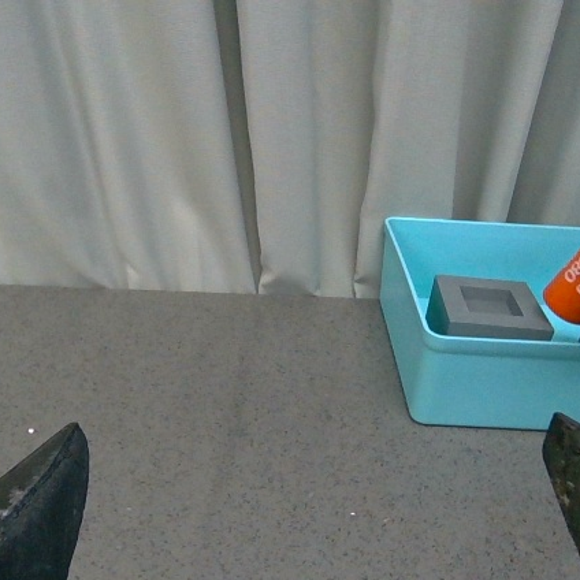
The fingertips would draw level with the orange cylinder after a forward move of 32.0 cm.
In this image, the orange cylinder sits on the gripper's right.
